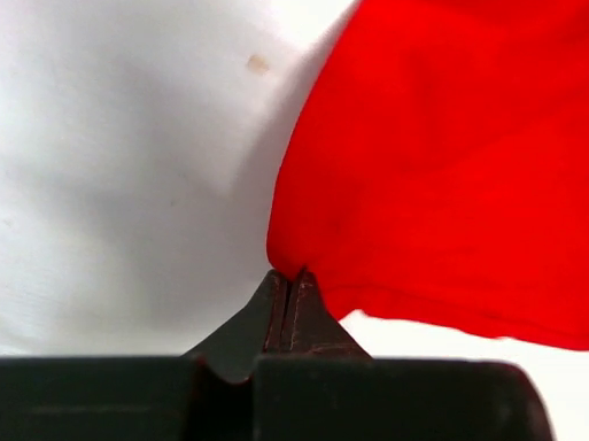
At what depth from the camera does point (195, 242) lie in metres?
0.166

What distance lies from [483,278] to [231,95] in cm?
12.7

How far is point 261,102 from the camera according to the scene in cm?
13.9

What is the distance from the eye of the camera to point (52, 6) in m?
0.120

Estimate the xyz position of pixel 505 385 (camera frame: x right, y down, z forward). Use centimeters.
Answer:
(1.6, 1.2, 3.3)

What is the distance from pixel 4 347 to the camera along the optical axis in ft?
0.607

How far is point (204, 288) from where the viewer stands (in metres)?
0.178

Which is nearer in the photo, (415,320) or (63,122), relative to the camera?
(63,122)

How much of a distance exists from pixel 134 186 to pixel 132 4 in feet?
0.183

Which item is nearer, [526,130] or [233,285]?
[526,130]

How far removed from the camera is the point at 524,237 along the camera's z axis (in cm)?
17.6

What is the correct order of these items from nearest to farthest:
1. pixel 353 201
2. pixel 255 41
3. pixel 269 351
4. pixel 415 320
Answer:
1. pixel 269 351
2. pixel 255 41
3. pixel 353 201
4. pixel 415 320

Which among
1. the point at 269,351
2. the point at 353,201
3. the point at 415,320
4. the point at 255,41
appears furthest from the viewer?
the point at 415,320

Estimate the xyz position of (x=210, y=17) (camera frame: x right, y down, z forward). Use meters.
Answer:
(-0.023, -0.056, 0.125)

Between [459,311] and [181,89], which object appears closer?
[181,89]

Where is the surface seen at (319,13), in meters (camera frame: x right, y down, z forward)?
(0.007, -0.058, 0.126)

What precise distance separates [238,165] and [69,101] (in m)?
0.053

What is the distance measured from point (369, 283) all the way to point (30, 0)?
5.66 inches

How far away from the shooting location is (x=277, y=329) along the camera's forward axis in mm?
95

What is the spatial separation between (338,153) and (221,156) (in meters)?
0.038

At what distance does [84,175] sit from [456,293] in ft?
0.496

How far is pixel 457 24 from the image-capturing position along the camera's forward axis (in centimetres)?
12.8

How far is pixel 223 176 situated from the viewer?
0.152m
